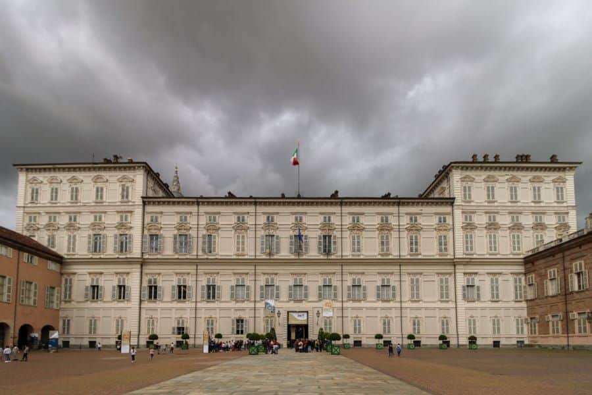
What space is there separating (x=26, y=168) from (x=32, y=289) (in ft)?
53.7

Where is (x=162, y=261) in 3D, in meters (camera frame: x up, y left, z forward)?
(-7.35, 15.50, 70.25)

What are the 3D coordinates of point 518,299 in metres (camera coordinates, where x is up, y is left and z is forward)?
(-11.63, -25.41, 69.44)

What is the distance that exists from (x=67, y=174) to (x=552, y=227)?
5720 centimetres

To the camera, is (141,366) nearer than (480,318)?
Yes

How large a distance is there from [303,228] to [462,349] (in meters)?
22.2

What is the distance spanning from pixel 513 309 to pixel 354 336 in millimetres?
18373

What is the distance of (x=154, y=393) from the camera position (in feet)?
78.4

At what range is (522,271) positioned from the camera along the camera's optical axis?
2753 inches

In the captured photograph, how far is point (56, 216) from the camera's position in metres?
71.2

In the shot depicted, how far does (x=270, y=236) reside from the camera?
71625mm

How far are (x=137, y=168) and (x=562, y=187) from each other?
50.1m

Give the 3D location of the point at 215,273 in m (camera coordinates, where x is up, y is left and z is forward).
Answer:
(-8.83, 9.36, 70.50)

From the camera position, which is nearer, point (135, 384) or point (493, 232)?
point (135, 384)

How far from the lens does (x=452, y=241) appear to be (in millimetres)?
71000

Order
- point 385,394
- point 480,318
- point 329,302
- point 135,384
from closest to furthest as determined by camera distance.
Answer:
1. point 385,394
2. point 135,384
3. point 329,302
4. point 480,318

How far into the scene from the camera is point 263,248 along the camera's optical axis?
7125 centimetres

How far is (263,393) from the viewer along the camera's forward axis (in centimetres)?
2342

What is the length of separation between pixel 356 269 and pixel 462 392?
4635 cm

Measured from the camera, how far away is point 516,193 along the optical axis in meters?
71.4

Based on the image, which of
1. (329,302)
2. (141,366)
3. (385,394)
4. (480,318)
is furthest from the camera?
(480,318)

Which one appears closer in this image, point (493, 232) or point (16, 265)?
point (16, 265)

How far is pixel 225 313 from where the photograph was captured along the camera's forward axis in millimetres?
69562
